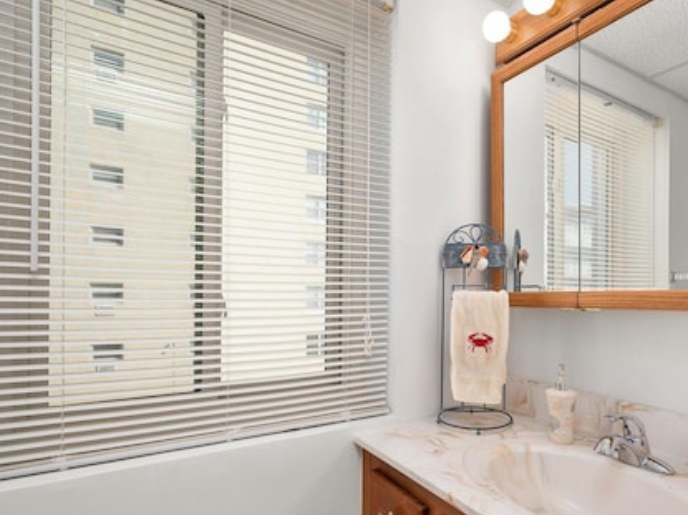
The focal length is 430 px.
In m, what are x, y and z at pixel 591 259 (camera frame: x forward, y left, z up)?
(1.06, -0.67, 0.00)

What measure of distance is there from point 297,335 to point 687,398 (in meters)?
1.02

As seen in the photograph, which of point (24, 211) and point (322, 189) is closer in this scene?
point (24, 211)

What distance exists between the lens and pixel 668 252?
87 centimetres

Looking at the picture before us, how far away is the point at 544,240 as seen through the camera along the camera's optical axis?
4.01 feet

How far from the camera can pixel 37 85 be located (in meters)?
1.00

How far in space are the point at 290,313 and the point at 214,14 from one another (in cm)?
80

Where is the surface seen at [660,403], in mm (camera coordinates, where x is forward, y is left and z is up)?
(952, -814, -375)

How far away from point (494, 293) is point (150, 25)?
3.60ft

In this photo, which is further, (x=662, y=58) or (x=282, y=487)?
(x=282, y=487)

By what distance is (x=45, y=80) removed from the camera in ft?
3.41

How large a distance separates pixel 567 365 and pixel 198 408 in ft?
3.46

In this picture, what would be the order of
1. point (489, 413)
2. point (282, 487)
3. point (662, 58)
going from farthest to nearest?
point (489, 413) → point (282, 487) → point (662, 58)

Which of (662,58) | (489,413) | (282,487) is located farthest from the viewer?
(489,413)

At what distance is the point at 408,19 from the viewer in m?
1.38

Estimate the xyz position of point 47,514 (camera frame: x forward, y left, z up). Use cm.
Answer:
(94, 59, -53)

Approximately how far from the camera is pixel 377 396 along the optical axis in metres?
1.30

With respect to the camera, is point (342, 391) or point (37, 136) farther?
point (342, 391)

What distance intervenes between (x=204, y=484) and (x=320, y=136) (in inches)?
38.3

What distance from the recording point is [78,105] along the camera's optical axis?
1.06m

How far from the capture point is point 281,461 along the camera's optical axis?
44.4 inches

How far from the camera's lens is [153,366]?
3.50ft

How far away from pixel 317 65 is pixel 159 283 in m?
0.76
